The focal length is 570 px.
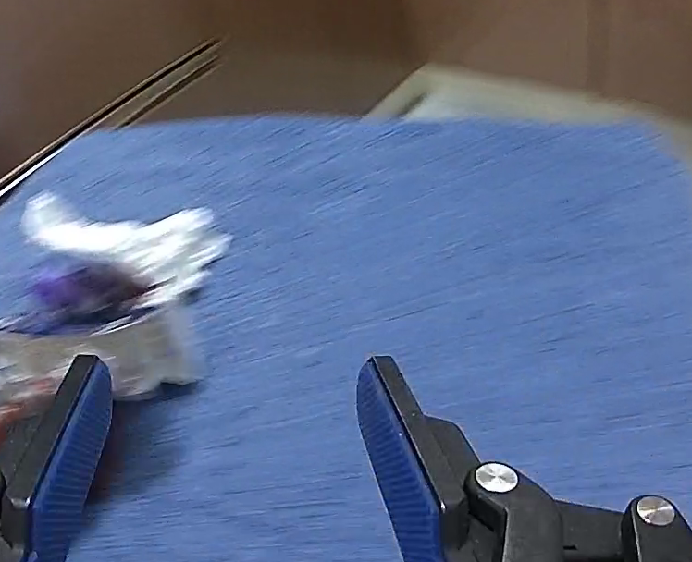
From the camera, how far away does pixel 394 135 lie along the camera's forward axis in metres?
0.438

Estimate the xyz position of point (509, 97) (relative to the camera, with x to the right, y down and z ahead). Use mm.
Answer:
(389, -407, 1231)

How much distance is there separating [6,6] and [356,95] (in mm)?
748

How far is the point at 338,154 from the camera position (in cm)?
43.2

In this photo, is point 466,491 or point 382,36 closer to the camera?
point 466,491

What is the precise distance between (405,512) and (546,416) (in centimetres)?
19.6

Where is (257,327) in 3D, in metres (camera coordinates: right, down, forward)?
(-0.051, 0.027, 0.327)

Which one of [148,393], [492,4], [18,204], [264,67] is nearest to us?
[148,393]

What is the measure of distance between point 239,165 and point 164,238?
4.91 inches

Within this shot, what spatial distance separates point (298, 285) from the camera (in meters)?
0.346

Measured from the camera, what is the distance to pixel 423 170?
40.3cm

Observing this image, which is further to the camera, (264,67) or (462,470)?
(264,67)

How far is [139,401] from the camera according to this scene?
29.8 centimetres

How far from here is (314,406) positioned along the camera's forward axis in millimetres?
285

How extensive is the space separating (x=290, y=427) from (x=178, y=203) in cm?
22.2

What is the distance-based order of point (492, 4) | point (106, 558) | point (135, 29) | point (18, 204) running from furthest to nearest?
1. point (492, 4)
2. point (135, 29)
3. point (18, 204)
4. point (106, 558)

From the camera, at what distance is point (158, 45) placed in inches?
27.20

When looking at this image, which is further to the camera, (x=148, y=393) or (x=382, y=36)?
(x=382, y=36)

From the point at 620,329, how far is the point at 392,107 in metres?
1.055

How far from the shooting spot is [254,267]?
1.186ft

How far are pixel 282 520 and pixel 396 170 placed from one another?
259mm

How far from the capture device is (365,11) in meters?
1.059

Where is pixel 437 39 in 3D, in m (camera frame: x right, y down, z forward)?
(0.228, -0.546, 1.225)
